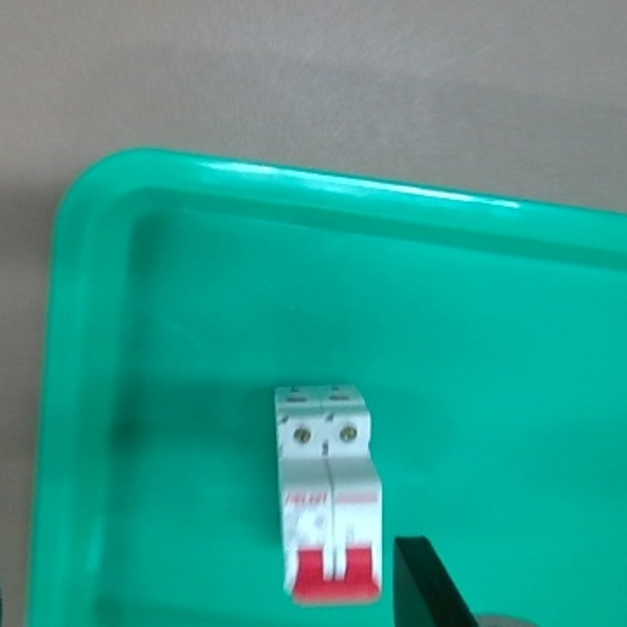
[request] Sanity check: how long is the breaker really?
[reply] 86 millimetres
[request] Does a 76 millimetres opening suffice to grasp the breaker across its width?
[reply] yes
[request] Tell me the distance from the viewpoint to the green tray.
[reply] 289 millimetres
